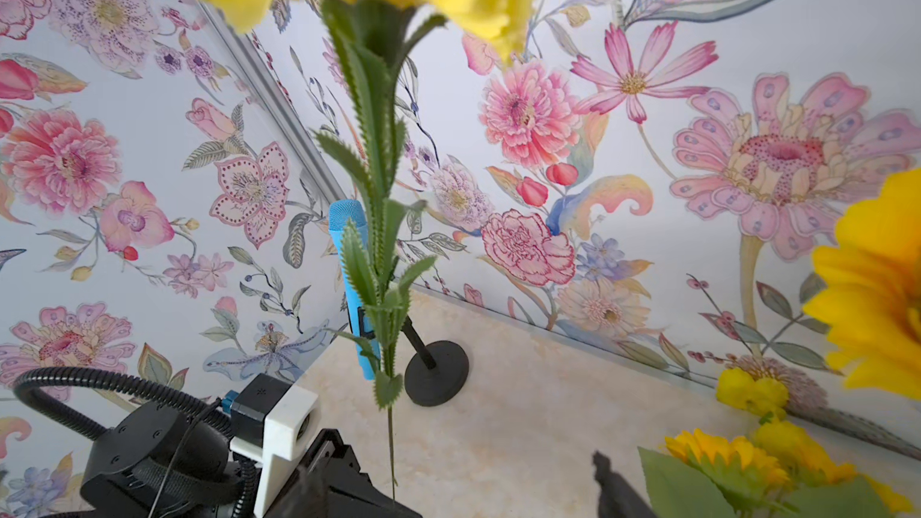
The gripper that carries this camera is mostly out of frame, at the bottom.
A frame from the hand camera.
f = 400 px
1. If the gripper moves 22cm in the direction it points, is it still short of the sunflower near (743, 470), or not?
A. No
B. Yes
A.
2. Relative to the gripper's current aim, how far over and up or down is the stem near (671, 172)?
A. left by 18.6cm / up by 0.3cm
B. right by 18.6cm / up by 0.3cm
B.
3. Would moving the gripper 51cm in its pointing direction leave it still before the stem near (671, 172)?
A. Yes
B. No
B.
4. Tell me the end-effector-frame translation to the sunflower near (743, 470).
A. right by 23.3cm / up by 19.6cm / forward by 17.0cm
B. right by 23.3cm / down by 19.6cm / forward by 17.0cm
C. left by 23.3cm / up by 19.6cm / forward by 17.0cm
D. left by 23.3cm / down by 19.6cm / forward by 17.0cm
B.
